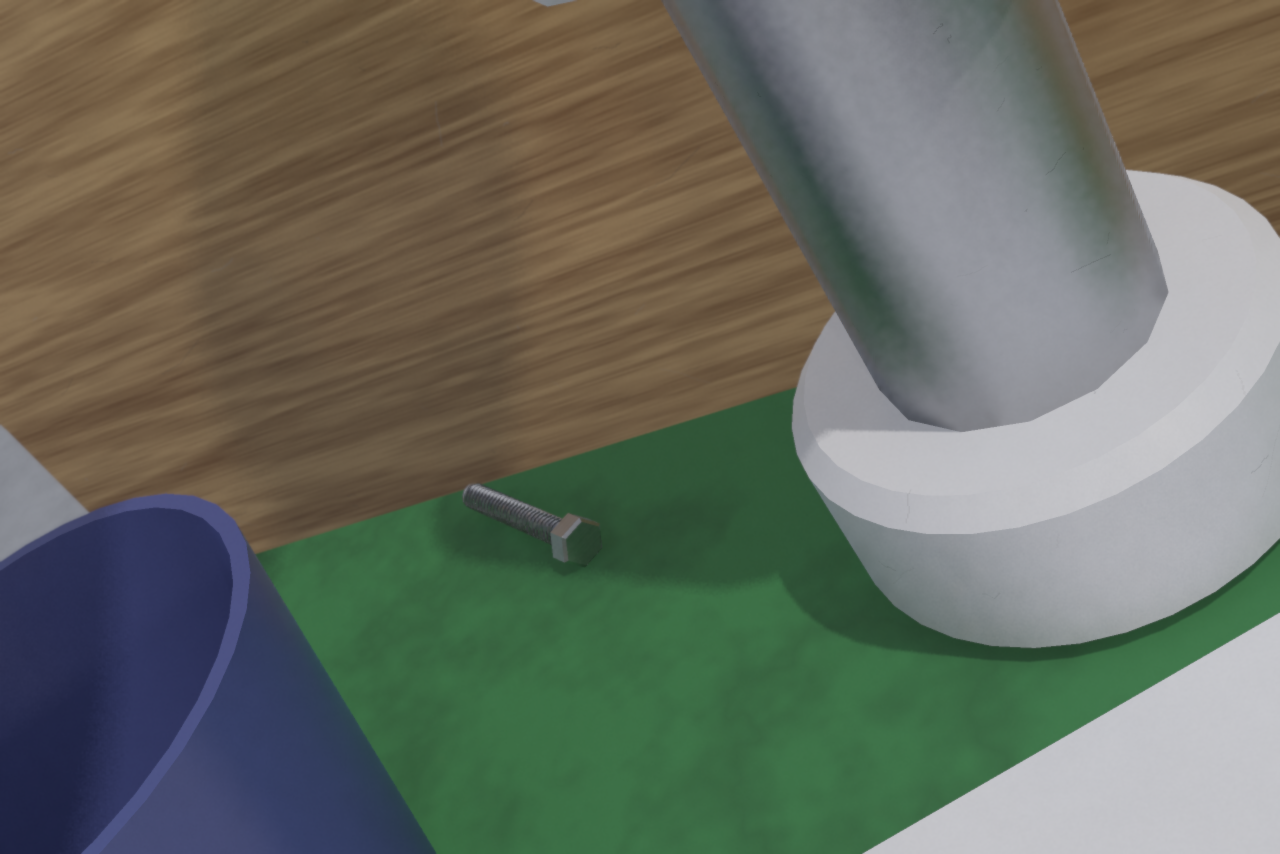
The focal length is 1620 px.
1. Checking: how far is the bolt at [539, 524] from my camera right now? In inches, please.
13.1 inches
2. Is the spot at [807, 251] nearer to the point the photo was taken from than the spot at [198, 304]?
Yes
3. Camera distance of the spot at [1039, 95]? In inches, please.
8.4 inches
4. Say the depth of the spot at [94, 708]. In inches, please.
11.3 inches
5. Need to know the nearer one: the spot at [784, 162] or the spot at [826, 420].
The spot at [784, 162]
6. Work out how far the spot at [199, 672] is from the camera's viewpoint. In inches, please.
11.3 inches
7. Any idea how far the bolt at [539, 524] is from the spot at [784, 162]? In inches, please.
5.1 inches
